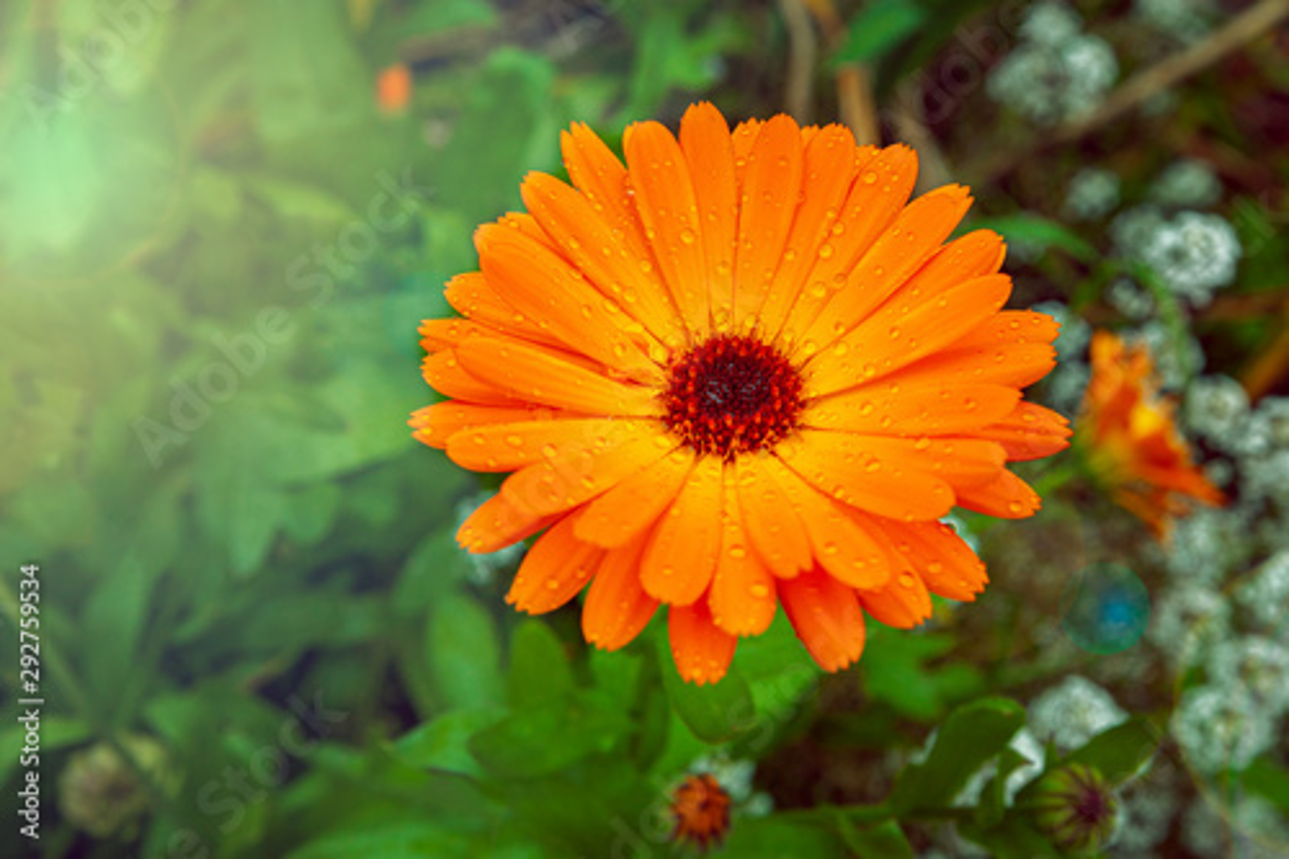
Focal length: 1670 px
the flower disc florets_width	1.5cm
